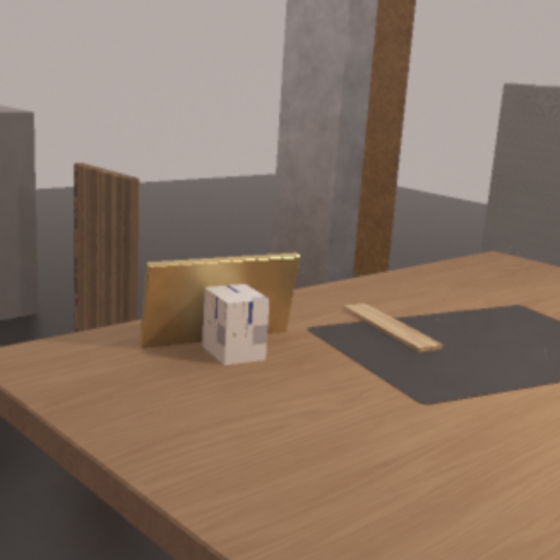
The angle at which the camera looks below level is 15°.
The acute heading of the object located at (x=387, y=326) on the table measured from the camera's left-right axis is 63°.
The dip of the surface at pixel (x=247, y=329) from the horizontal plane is 90°.
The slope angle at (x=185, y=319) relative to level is 79°.
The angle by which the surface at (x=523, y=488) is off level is 0°.
